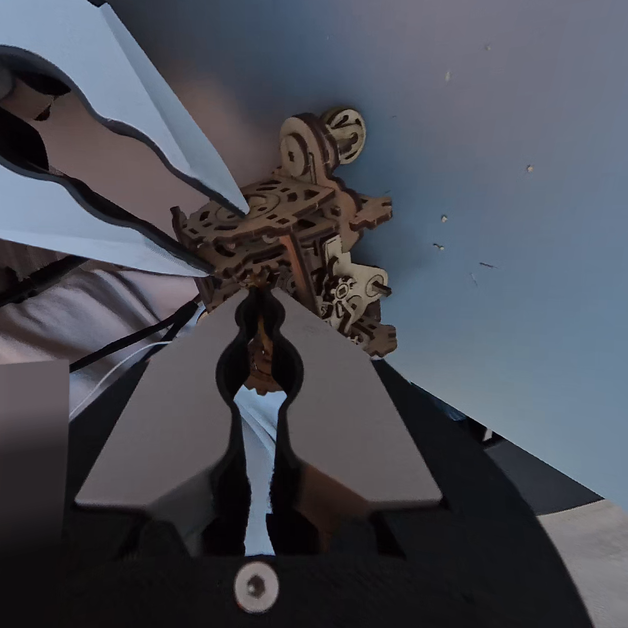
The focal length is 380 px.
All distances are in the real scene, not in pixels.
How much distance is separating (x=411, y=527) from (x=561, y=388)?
158mm

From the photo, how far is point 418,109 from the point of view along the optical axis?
0.144 m

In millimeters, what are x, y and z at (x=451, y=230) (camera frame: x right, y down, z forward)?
(54, -34, 166)

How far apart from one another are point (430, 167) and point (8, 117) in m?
0.154

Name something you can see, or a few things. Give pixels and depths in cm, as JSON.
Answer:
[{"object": "model", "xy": [280, 230], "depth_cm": 12.5}, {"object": "tabletop", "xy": [498, 62], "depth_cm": 12.9}]

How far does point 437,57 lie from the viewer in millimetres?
133

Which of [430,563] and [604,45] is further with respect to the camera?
[604,45]

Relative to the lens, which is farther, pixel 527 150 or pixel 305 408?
pixel 527 150

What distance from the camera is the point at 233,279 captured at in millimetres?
141

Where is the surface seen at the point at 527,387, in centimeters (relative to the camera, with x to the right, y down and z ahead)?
(9.8, 3.5, 19.7)

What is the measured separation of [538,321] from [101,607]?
179 millimetres

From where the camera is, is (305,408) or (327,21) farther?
(327,21)

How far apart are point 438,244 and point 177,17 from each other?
0.146 m

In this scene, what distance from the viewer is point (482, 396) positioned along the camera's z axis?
21.2 centimetres

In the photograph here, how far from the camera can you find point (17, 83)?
13.0 cm

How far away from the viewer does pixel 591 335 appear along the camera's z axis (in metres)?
0.169

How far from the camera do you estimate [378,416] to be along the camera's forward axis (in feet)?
0.270

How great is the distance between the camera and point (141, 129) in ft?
0.333
